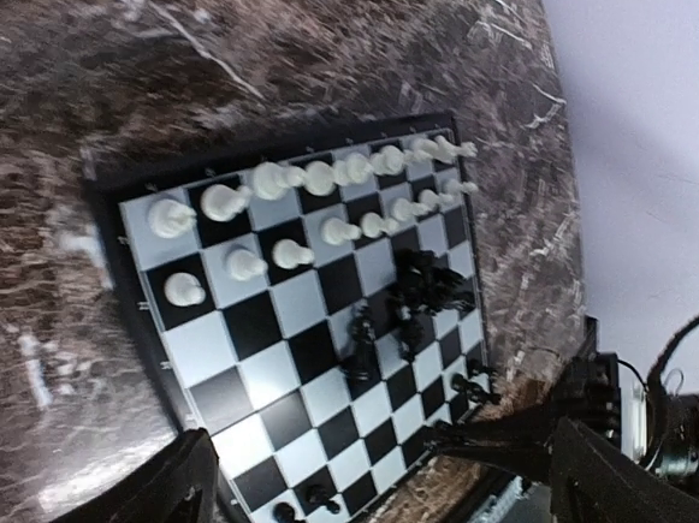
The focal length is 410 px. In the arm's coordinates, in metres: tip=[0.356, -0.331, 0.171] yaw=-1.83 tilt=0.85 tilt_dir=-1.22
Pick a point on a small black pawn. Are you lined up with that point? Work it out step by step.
Small black pawn: pixel (319, 498)
Going straight down, the gripper lands at: (203, 352)
Offset right in the image ≈ 0.064 m
Offset up in the image ≈ -0.112 m
Image right, in the arm's axes = (cos(yaw), sin(yaw)) = (cos(-1.83), sin(-1.83)) = (-0.256, -0.967)
Image up, in the arm's axes = (-sin(yaw), cos(yaw)) = (0.967, -0.256)
Move = offset right × image right + offset up × image up = 0.064 × (-0.256, -0.967) + (-0.112) × (0.967, -0.256) = (-0.125, -0.033) m
Goal = tip + move = (0.356, -0.331) + (-0.125, -0.033) = (0.231, -0.364) m
Length of the move = √((-0.125)² + (-0.033)²) = 0.129 m
Lined up (within 0.02 m)? 0.129 ≥ 0.02, so no
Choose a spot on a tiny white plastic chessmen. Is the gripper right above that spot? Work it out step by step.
Tiny white plastic chessmen: pixel (223, 201)
Going straight down, the gripper lands at: (203, 352)
Offset right in the image ≈ 0.009 m
Offset up in the image ≈ 0.076 m
Image right, in the arm's axes = (cos(yaw), sin(yaw)) = (cos(-1.83), sin(-1.83)) = (-0.256, -0.967)
Image up, in the arm's axes = (-sin(yaw), cos(yaw)) = (0.967, -0.256)
Move = offset right × image right + offset up × image up = 0.009 × (-0.256, -0.967) + 0.076 × (0.967, -0.256) = (0.071, -0.028) m
Goal = tip + move = (0.356, -0.331) + (0.071, -0.028) = (0.427, -0.359) m
Length of the move = √(0.071² + (-0.028)²) = 0.076 m
Lined up (within 0.02 m)? 0.076 ≥ 0.02, so no
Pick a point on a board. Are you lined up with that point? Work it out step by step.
Board: pixel (242, 363)
Going straight down, the gripper lands at: (203, 352)
Offset right in the image ≈ 0.021 m
Offset up in the image ≈ -0.009 m
Image right, in the arm's axes = (cos(yaw), sin(yaw)) = (cos(-1.83), sin(-1.83)) = (-0.256, -0.967)
Image up, in the arm's axes = (-sin(yaw), cos(yaw)) = (0.967, -0.256)
Move = offset right × image right + offset up × image up = 0.021 × (-0.256, -0.967) + (-0.009) × (0.967, -0.256) = (-0.014, -0.018) m
Goal = tip + move = (0.356, -0.331) + (-0.014, -0.018) = (0.342, -0.349) m
Length of the move = √((-0.014)² + (-0.018)²) = 0.023 m
Lined up (within 0.02 m)? 0.023 ≥ 0.02, so no
